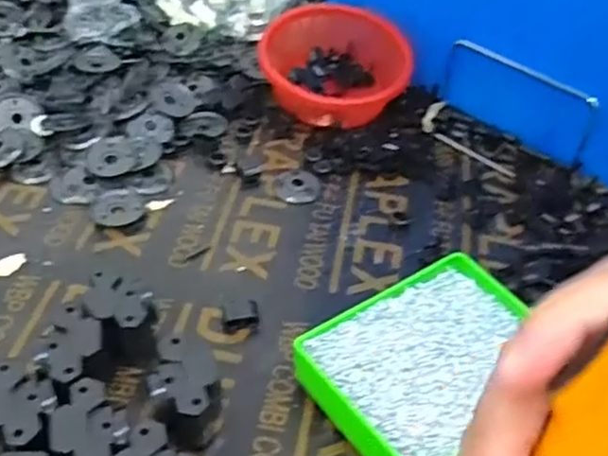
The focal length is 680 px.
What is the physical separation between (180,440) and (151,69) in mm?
387

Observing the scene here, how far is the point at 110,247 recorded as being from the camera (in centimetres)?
52.4

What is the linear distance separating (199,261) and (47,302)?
110 millimetres

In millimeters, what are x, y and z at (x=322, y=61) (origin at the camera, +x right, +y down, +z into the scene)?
(19, -166, 685)

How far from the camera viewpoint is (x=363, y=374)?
413 millimetres

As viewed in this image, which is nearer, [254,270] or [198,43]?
[254,270]

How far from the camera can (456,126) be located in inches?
25.87

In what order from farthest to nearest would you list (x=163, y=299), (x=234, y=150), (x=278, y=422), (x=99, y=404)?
(x=234, y=150) → (x=163, y=299) → (x=278, y=422) → (x=99, y=404)

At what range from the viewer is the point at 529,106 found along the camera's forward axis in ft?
2.069

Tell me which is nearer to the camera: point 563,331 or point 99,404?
point 563,331

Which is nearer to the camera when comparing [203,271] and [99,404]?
[99,404]

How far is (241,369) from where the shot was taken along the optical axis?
0.449 m

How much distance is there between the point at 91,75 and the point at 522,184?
0.410 meters

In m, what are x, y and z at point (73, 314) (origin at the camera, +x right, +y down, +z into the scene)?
(-0.142, 0.053, 0.419)

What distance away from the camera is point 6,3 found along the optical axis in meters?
0.749

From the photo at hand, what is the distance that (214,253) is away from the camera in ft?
1.716

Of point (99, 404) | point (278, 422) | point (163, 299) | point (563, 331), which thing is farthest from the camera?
point (163, 299)

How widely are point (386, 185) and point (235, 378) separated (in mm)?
240

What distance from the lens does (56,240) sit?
52.7 cm

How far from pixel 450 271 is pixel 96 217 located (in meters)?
0.278

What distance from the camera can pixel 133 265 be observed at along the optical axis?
0.507 metres

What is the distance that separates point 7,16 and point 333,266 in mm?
480

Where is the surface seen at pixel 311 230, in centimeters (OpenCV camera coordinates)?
(0.6, 0.2, 55.0)
